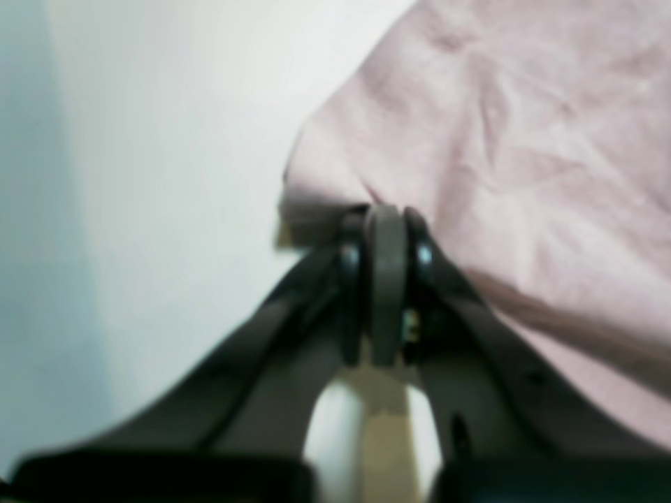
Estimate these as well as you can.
Can you tell if the spot at pixel (248, 369) is closer to the camera than the spot at pixel (214, 279)?
Answer: Yes.
Can you tell if the spot at pixel (492, 345) is closer to the camera than the spot at pixel (154, 249)?
Answer: Yes.
what depth is the spot at pixel (444, 151) at
(in inches) Round it.
Answer: 5 inches.
The spot at pixel (248, 369) to the spot at pixel (444, 151), how far? (in inches) Round it.
Answer: 4 inches.
How far does the camera sit from the spot at pixel (284, 214)? (in inches) Round it.
Answer: 5 inches.
What's the depth of the spot at pixel (442, 175) in this frame? (in inches) Round it.
Answer: 5 inches.
